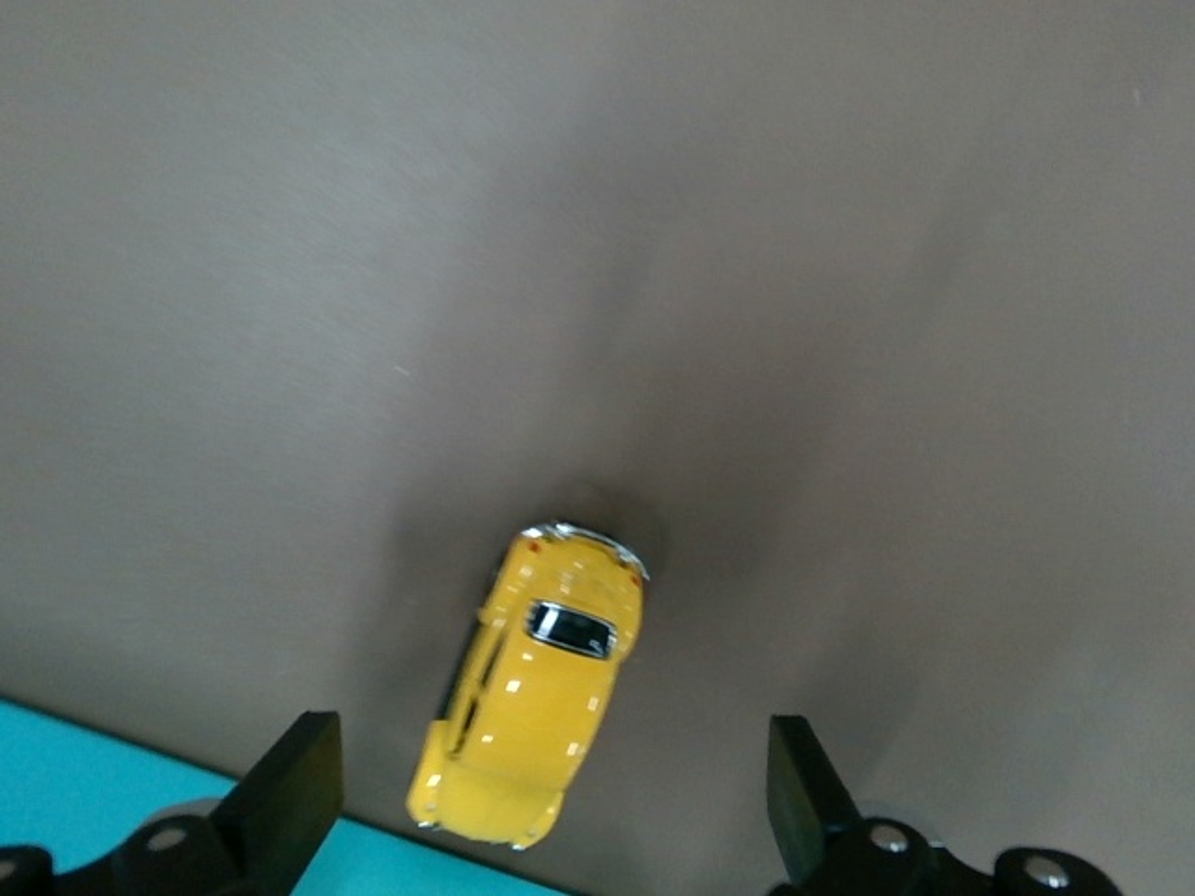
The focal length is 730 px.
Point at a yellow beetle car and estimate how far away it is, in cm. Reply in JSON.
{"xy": [505, 755], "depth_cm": 20.4}
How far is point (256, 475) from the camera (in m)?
0.212
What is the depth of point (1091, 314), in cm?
23.8
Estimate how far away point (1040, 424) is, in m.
0.244
